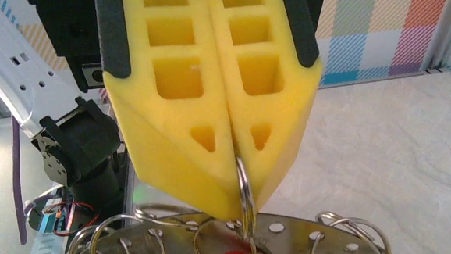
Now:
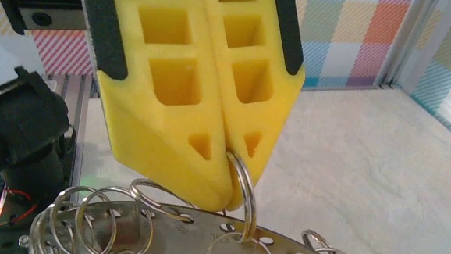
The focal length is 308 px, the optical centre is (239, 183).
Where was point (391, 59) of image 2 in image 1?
[437, 41]
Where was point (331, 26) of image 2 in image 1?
[366, 16]
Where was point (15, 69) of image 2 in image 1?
[76, 99]
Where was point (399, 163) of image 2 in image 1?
[449, 151]
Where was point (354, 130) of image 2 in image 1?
[397, 120]
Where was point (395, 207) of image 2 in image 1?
[445, 198]
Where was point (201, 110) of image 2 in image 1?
moved
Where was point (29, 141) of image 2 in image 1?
[90, 159]
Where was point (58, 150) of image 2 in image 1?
[113, 165]
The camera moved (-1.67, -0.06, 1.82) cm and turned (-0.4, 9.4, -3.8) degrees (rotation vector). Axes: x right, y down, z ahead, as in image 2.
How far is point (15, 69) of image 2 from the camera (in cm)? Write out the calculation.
Match in image 1: (76, 99)
Lens distortion: small
Without the rotation = (76, 99) rotated by (0.4, -9.4, 3.8) degrees = (11, 74)
Shift in y = 74 − 69 = 5 px, too small to triangulate
Depth by eye ≈ 30.1 cm
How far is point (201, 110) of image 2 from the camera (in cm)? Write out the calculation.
Match in image 1: it moved, so can't triangulate
Depth by eye ≈ 6.8 cm
